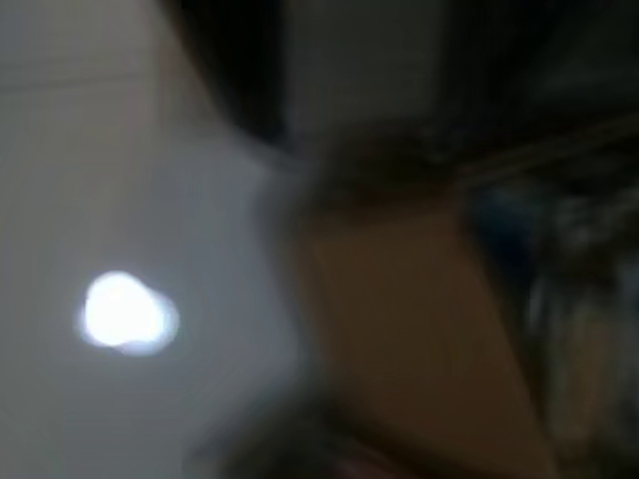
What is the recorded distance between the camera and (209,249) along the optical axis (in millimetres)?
926

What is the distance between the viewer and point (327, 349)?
2.885 feet

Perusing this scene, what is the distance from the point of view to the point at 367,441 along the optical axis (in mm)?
869

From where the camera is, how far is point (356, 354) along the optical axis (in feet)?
2.80

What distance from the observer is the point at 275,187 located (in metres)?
0.95

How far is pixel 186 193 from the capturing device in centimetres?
91.0

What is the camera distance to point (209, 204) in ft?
3.03

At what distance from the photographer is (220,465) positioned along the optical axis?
952 mm

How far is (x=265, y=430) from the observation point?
0.97 metres
